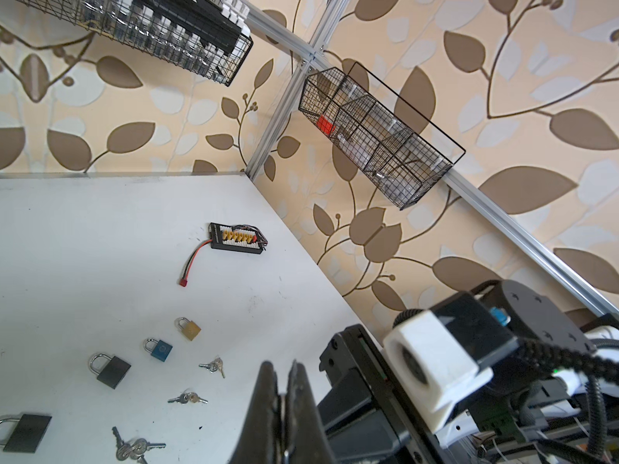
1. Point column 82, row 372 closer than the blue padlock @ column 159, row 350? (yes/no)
Yes
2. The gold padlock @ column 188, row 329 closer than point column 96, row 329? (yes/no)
No
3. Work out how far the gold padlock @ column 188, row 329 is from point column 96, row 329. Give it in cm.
13.8 centimeters
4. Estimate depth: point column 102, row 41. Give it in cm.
42.3 centimeters
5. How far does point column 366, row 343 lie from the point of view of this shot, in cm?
20.2 centimeters
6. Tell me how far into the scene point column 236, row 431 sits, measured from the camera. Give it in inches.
15.7 inches
